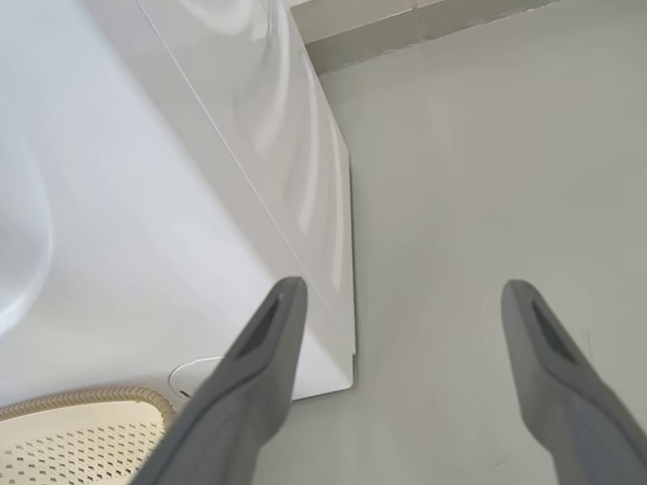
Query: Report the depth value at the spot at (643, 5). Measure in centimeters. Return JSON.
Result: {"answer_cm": 77.6}
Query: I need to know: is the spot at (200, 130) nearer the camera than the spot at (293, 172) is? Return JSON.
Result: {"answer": true}
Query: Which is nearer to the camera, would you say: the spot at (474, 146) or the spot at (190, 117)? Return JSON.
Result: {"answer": "spot at (190, 117)"}
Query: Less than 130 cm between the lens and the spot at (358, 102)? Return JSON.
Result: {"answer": true}
